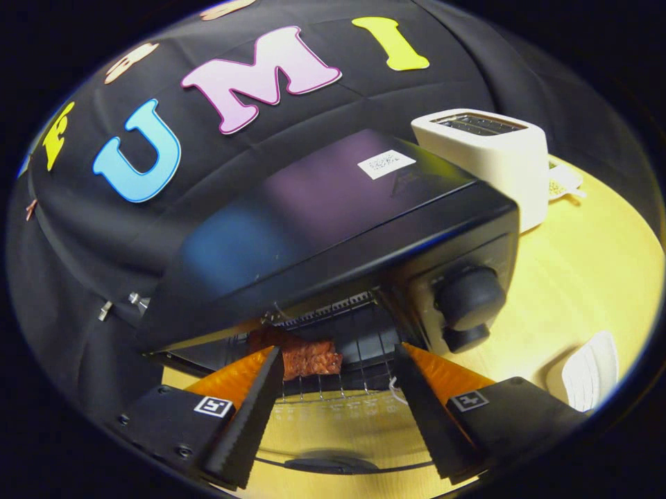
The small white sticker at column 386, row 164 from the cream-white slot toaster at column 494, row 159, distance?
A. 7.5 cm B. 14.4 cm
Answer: B
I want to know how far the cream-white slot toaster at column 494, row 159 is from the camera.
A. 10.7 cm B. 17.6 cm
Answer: B
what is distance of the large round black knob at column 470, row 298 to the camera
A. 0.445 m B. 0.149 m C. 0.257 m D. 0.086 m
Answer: D
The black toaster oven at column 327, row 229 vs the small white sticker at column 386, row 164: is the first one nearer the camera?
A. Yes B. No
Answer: A
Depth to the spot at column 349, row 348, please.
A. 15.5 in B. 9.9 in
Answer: B
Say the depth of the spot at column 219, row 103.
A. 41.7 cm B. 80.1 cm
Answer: A
